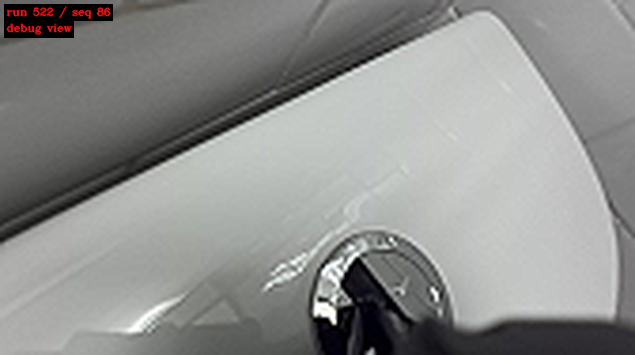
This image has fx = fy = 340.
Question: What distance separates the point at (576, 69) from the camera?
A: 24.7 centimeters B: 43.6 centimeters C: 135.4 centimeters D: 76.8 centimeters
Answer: A

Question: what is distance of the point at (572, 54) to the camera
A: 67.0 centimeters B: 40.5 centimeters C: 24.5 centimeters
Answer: C

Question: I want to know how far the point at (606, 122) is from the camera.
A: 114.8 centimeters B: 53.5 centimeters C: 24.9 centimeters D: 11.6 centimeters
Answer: C

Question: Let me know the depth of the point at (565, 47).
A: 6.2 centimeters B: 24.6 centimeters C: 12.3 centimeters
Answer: B

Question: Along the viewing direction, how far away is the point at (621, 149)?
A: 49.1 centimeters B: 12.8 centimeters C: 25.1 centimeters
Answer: C

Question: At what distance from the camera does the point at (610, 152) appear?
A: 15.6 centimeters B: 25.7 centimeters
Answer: B

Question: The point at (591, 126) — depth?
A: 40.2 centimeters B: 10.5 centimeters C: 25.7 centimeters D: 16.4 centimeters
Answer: C

